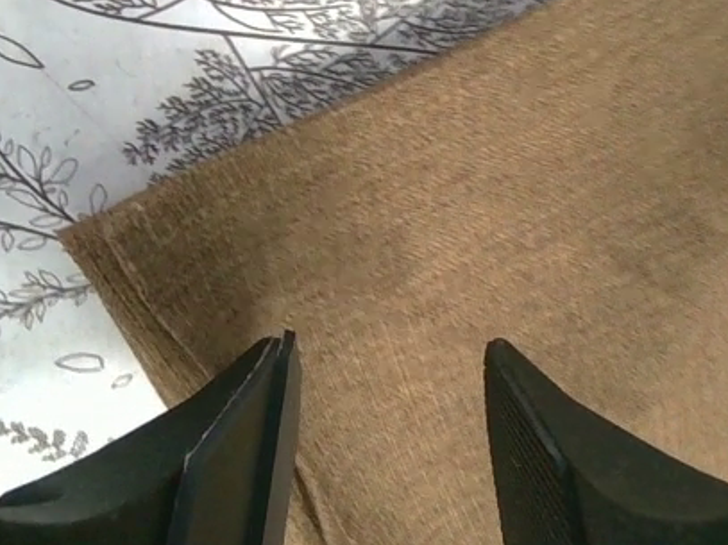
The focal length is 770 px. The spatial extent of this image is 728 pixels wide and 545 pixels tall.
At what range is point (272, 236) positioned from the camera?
0.149 metres

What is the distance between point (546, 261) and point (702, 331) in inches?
2.83

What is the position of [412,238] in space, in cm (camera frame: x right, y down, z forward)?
(1.1, -0.7, 16.4)

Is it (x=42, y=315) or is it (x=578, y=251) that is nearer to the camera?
(x=42, y=315)

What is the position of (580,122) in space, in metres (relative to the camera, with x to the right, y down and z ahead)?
(0.049, -0.034, 0.170)

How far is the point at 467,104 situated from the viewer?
0.156 m

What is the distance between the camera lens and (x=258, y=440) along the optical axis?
110 mm

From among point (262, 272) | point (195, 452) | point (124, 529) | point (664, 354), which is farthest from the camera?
point (664, 354)

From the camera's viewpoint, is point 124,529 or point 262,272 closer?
point 124,529

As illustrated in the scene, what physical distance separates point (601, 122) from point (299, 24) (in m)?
0.074

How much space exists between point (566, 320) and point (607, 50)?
6.8 cm

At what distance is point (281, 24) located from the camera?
0.141m

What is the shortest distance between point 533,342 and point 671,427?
0.080m

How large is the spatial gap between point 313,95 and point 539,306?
0.258ft

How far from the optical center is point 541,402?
4.12 inches

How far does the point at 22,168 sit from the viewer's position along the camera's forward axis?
132 mm

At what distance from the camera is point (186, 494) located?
0.250ft

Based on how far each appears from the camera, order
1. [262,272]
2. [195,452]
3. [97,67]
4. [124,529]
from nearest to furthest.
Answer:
[124,529], [195,452], [97,67], [262,272]

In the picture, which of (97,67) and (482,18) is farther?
(482,18)

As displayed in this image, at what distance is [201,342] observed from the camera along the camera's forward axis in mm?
151

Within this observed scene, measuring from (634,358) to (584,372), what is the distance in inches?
0.72

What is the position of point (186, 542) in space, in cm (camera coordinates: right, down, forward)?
(-1.6, 2.5, 7.3)

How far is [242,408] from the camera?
0.346ft
